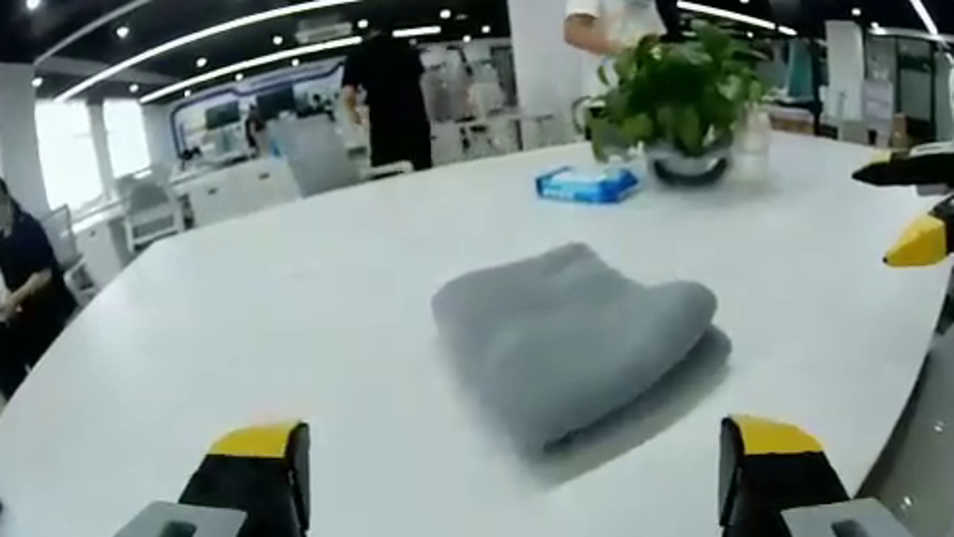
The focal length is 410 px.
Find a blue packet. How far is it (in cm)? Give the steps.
Pixel: (581, 185)
Edges: (535, 184), (637, 184)
Apparent size = 637 - 535 = 102 px
Actual size ≈ 18.4 cm
Depth = focal length * actual size / apparent size = 410 * 18.4 / 102 = 74.0 cm
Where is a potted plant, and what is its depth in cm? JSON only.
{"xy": [683, 97], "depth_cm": 61.7}
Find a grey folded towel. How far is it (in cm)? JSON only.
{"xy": [572, 339], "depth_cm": 26.8}
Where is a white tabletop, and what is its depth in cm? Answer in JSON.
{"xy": [320, 285], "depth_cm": 47.3}
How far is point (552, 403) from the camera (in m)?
0.220
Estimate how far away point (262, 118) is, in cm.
418.8
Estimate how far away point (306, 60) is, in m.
4.433
